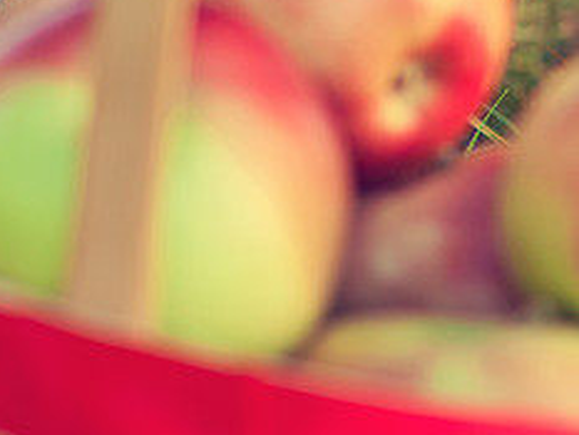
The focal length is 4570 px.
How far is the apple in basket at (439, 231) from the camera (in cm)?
70.4
